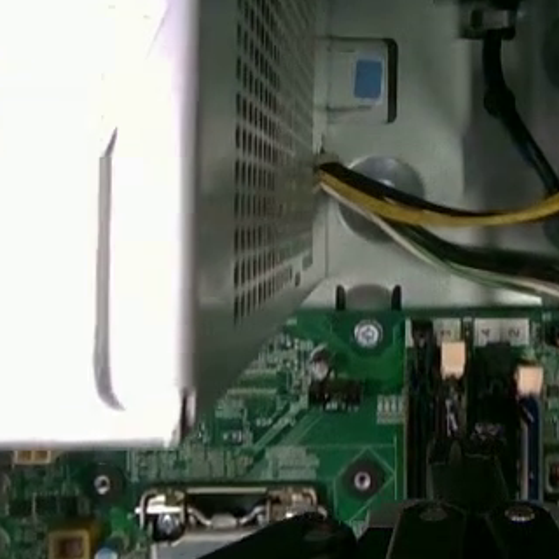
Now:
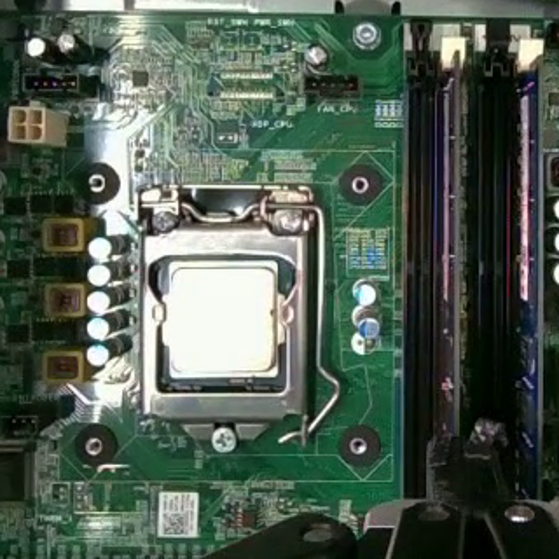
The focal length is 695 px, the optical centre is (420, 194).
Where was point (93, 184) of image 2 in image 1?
[98, 485]
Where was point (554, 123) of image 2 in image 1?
[552, 414]
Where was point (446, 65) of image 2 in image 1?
[446, 371]
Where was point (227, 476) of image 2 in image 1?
out of view
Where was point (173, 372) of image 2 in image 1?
out of view
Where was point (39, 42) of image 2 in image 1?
hidden
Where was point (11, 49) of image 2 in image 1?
hidden
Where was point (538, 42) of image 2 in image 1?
[538, 372]
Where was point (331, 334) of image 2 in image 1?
out of view
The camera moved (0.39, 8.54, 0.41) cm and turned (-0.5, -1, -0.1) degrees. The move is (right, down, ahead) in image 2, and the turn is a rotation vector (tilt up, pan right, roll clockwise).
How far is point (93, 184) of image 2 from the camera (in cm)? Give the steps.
In image 1: (98, 485)
Lens distortion: small
Corrected for the turn = (98, 485) rotated by (0.5, 1, 0.1) degrees = (113, 475)
Disparity in y = 475 - 184 = 291 px
Pixels from centre = 475 - 194 = 281 px
Depth = (focal length · move down - pixels from centre · move ahead) / disparity = (695 · 8.54 - 281 · 0.41) / 291 = (5935.3 - 115.21) / 291 = 5820.09 / 291 = 20.0 cm
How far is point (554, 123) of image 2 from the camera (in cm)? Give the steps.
In image 1: (552, 414)
Lens distortion: small
Corrected for the turn = (552, 414) rotated by (0.5, 1, 0.1) degrees = (564, 408)
Disparity in y = 408 - 123 = 285 px
Pixels from centre = 408 - 194 = 214 px
Depth = (focal length · move down - pixels from centre · move ahead) / disparity = (695 · 8.54 - 214 · 0.41) / 285 = (5935.3 - 87.74) / 285 = 5847.56 / 285 = 20.5 cm
